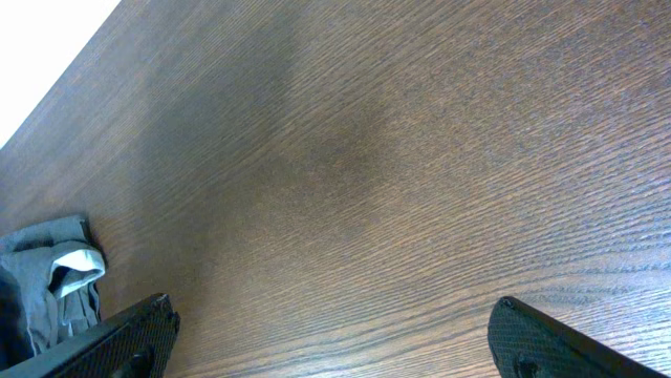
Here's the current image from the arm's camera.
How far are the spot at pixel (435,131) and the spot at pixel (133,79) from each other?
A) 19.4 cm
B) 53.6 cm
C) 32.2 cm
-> C) 32.2 cm
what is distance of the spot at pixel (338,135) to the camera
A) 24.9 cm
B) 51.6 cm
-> A) 24.9 cm
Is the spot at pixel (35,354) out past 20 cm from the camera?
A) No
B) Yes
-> B) Yes
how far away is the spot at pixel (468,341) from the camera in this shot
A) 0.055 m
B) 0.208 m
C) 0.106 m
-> B) 0.208 m
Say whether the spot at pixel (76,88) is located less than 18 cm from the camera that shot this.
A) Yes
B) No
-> B) No
